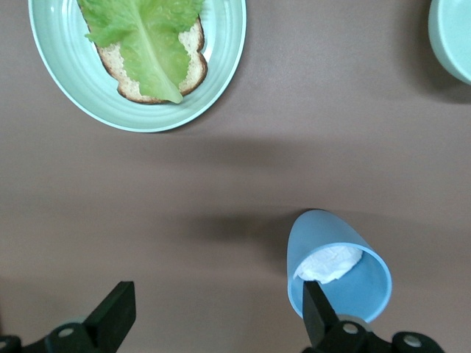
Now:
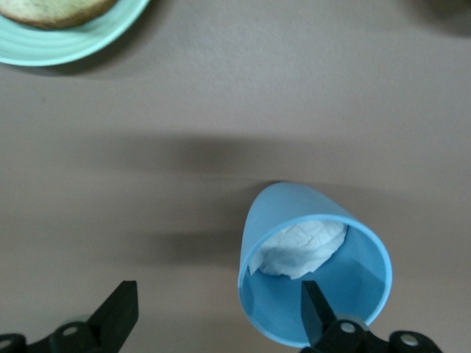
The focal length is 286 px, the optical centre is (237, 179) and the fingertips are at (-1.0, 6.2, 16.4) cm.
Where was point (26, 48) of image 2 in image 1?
[139, 118]
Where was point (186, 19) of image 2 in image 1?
[247, 93]
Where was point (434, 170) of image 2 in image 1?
[437, 203]
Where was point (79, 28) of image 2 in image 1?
[174, 102]
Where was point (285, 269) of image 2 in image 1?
[317, 276]
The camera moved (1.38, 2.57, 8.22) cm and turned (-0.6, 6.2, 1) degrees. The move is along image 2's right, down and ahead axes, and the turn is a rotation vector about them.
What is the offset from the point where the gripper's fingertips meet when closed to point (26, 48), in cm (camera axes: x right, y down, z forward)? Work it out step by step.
Same point in image 1: (139, 118)
Lens distortion: small
With the camera's turn undone = (139, 118) rotated by (0.6, -6.2, -1) degrees = (102, 114)
Disparity in x = 102 - 26 = 76 px
Pixels from centre = 102 - 237 = -135 px
Depth = (focal length * move right - pixels from centre * move ahead) / disparity = (286 * 1.38 - (-135) * 8.22) / 76 = (394.68 - (-1109.7)) / 76 = 1504.38 / 76 = 19.8 cm
Right of the camera ≈ -14.8 cm
Down from the camera ≈ -9.1 cm
From the fingertips = (right, down, depth) - fingertips = (-14.8, -9.1, 19.8) - (-1.0, 6.2, 16.4) = (-13.8, -15.3, 3.4) cm
Would the fingertips close on that exact spot? no
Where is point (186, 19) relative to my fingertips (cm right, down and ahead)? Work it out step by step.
Same point in image 1: (247, 93)
Lens distortion: small
With the camera's turn undone = (247, 93) rotated by (0.6, -6.2, -1) degrees = (214, 90)
Disparity in y = 90 - 19 = 71 px
Pixels from centre = 90 - 179 = -89 px
Depth = (focal length * move down - pixels from centre * move ahead) / disparity = (286 * 2.57 - (-89) * 8.22) / 71 = (735.02 - (-731.58)) / 71 = 1466.6 / 71 = 20.7 cm
Right of the camera = (x - centre x) * depth / focal length = (186 - 237) * 20.7 / 286 = -3.7 cm
Down from the camera = (y - centre y) * depth / focal length = (19 - 179) * 20.7 / 286 = -11.6 cm
From the fingertips = (right, down, depth) - fingertips = (-3.7, -11.6, 20.7) - (-1.0, 6.2, 16.4) = (-2.7, -17.8, 4.3) cm
Would the fingertips close on that exact spot? no
